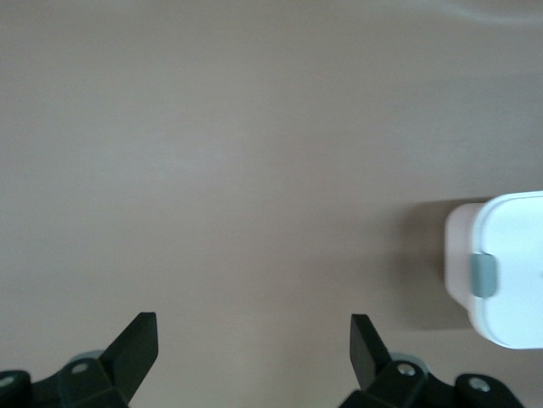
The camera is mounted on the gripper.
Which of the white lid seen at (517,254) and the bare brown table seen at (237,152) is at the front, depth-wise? The white lid is closer to the camera.
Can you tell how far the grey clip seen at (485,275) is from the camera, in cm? I'd estimate 49.1 centimeters.
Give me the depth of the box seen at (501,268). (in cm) 49.2 centimeters, roughly.
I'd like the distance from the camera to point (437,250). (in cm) I'd say 64.9 centimeters.
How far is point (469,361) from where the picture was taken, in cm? The depth is 66.6 centimeters.
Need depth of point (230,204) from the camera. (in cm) That's 64.8 centimeters.
